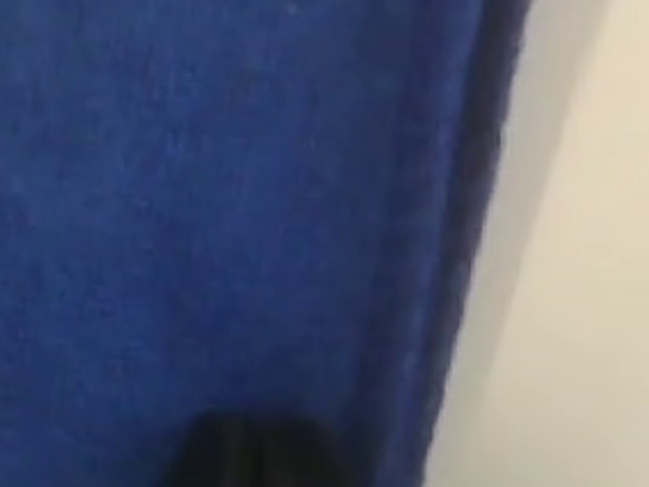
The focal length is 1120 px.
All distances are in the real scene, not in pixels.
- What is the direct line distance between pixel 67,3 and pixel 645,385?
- 7.3 cm
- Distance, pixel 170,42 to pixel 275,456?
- 4.4 cm
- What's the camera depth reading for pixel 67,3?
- 11.7 cm
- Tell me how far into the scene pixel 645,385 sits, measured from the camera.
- 12.1 cm
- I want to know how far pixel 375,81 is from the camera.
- 11.5 cm
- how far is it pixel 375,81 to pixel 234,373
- 3.5 cm
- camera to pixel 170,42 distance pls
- 11.6 cm
